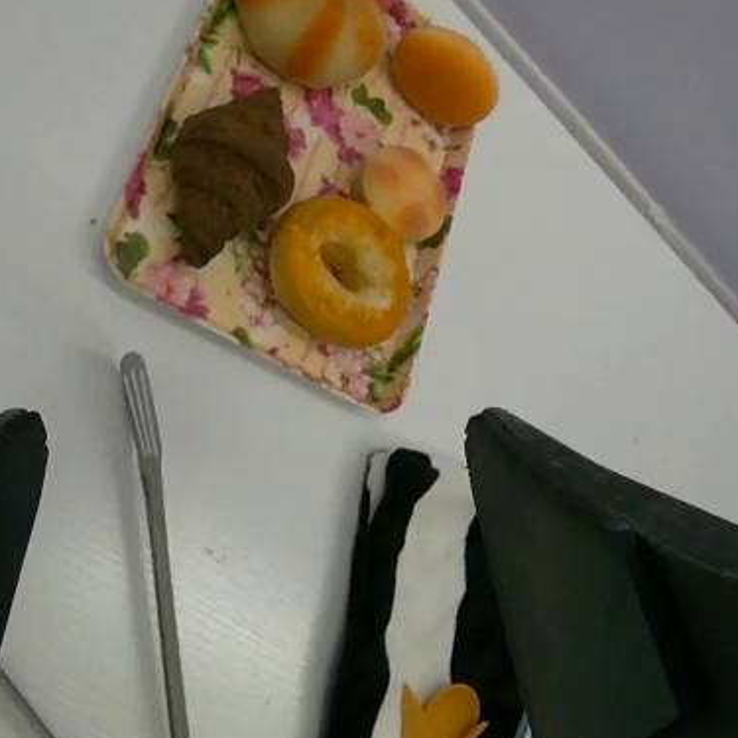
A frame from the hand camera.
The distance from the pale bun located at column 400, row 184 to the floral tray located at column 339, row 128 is 61 millimetres.
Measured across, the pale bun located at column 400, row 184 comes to 63 millimetres.
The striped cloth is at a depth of 470 millimetres.
